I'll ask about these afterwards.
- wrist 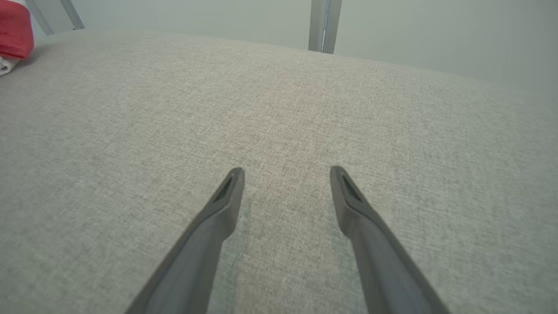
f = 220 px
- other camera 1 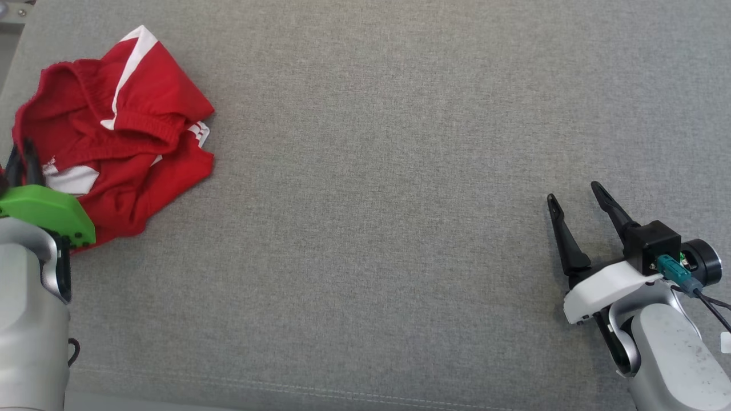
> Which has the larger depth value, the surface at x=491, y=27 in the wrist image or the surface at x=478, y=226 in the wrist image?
the surface at x=491, y=27 in the wrist image
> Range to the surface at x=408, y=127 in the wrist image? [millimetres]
around 162 mm
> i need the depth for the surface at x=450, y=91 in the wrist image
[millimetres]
around 208 mm
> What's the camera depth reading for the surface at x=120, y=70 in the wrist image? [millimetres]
around 234 mm
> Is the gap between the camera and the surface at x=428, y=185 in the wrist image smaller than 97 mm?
no
